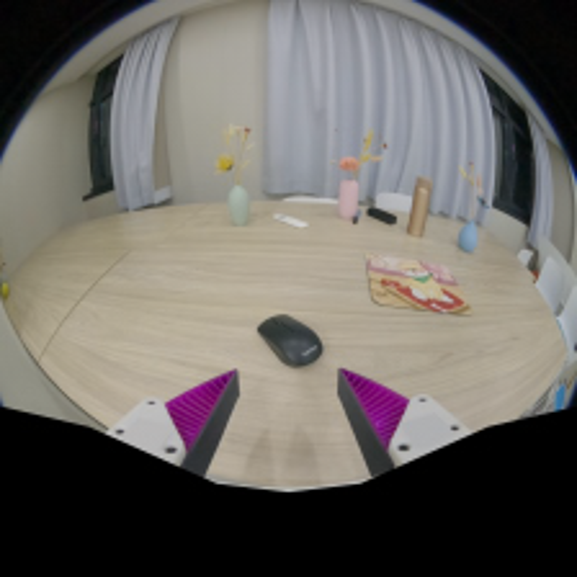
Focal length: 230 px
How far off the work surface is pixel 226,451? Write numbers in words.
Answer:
zero centimetres
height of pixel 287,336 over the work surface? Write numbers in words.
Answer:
three centimetres
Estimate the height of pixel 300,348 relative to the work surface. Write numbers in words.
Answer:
three centimetres
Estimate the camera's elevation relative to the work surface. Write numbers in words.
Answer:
twenty-seven centimetres
